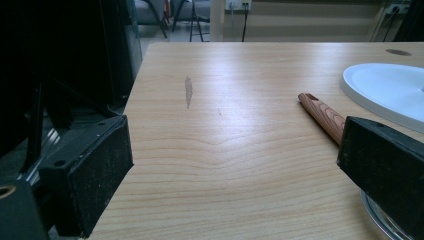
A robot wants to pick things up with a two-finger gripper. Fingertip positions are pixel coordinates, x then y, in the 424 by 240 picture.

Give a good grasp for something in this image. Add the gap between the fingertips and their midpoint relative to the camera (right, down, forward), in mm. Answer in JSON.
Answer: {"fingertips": [[297, 116], [346, 119]], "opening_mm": 53, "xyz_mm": [119, -2, 234]}

